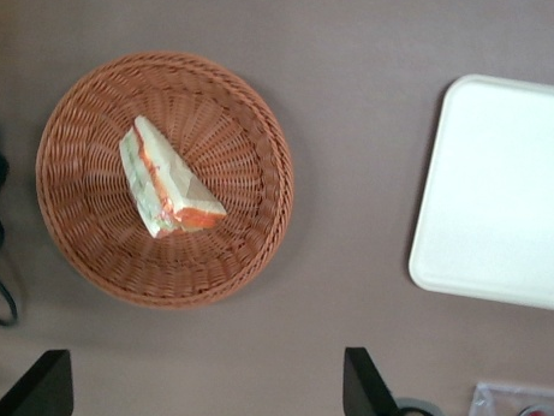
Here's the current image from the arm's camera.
Pretend the robot grabs the cream tray at (541, 201) and brings it to the sandwich. Does the gripper carry it left or right in the frame? -> Left
Keeping the cream tray at (541, 201) where it is, which way must the round reddish-brown wicker basket at (91, 230) be moved to reach it, right or left? -> Right
Is the round reddish-brown wicker basket at (91, 230) thinner than 20 cm in width? Yes or no? -> No
